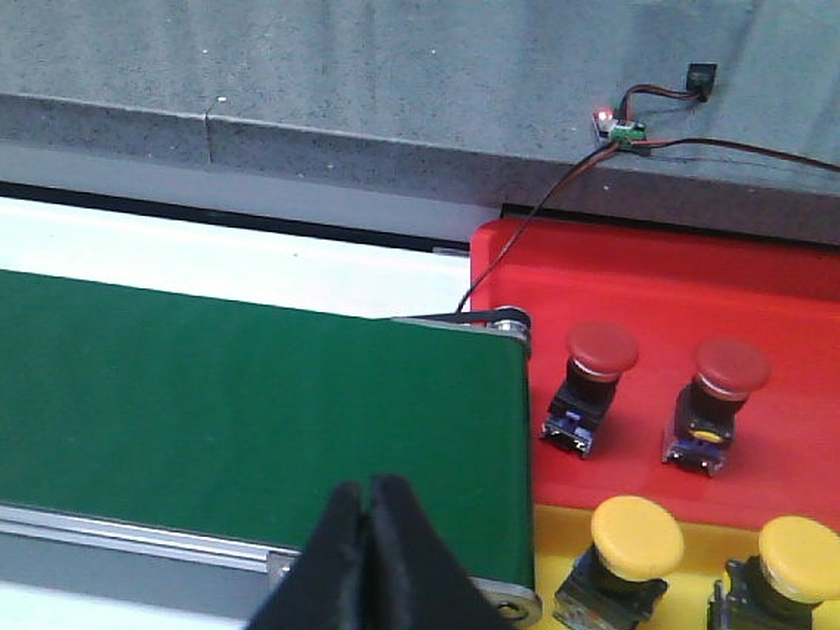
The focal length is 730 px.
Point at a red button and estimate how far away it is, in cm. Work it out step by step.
Pixel: (601, 348)
Edges: (568, 348), (638, 348)
Size in the image = 638 - 568 = 70 px
Physical size: about 3.6 cm
Depth = focal length * physical size / size in the image = 730 * 3.6 / 70 = 37.5 cm
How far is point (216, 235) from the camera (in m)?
0.58
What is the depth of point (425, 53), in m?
0.62
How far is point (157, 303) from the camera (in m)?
0.41
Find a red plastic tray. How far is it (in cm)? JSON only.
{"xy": [681, 289], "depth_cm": 54.3}
